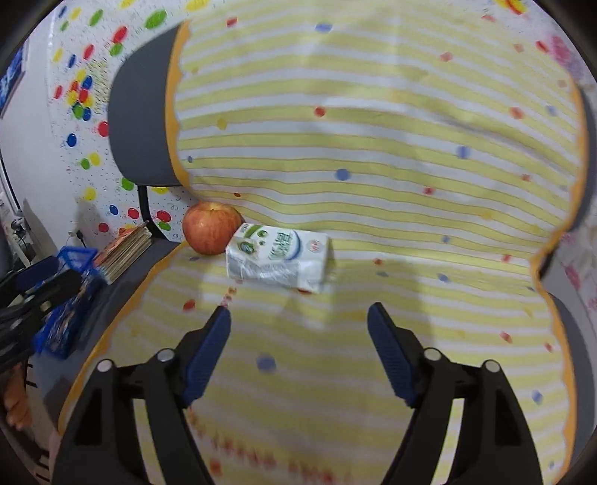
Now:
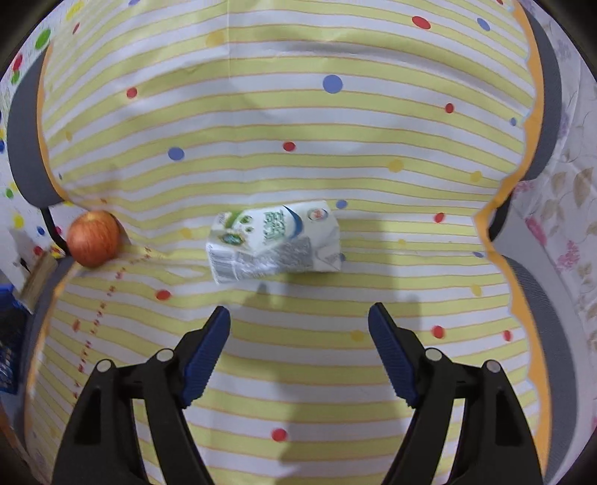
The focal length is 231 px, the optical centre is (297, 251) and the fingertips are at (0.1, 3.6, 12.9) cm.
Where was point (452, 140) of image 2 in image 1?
[525, 200]
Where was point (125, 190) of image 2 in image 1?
[278, 191]
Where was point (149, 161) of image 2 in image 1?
[316, 173]
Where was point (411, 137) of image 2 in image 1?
[501, 196]
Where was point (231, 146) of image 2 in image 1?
[389, 181]
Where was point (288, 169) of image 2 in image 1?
[421, 207]
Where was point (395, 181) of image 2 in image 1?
[484, 227]
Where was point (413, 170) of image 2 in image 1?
[497, 220]
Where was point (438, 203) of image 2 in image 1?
[508, 246]
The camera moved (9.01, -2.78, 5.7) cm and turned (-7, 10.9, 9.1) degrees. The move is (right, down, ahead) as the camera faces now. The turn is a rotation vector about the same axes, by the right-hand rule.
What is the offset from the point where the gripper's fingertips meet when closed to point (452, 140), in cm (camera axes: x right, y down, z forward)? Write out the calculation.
Same point in image 1: (525, 200)
Lens distortion: too large to triangulate
Depth by eye ~ 14.9 cm
Right of the camera ~ 13.5 cm
Down from the camera ~ -9.7 cm
From the fingertips = (right, down, depth) - fingertips = (13.5, -9.7, 14.9) - (0.1, 3.6, 12.9) = (13.4, -13.3, 2.0) cm
Would closing now pinch that exact spot? no
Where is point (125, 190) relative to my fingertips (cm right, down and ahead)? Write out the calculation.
Same point in image 1: (278, 191)
Lens distortion: too large to triangulate
Depth by eye ~ 17.8 cm
Right of the camera ~ -17.4 cm
Down from the camera ~ -6.2 cm
From the fingertips = (right, down, depth) - fingertips = (-17.4, -6.2, 17.8) - (0.1, 3.6, 12.9) = (-17.5, -9.8, 4.9) cm
Would closing now pinch that exact spot? no
